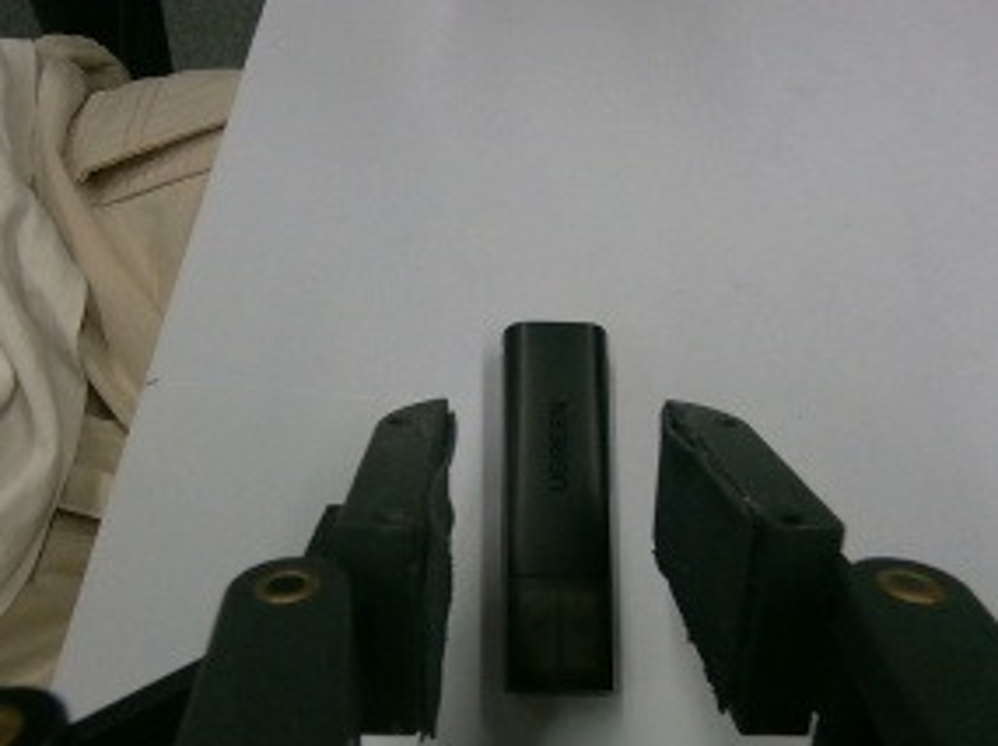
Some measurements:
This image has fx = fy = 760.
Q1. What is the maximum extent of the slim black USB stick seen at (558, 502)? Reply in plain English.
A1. Tip to tip, the slim black USB stick seen at (558, 502) measures about 6.1 centimeters.

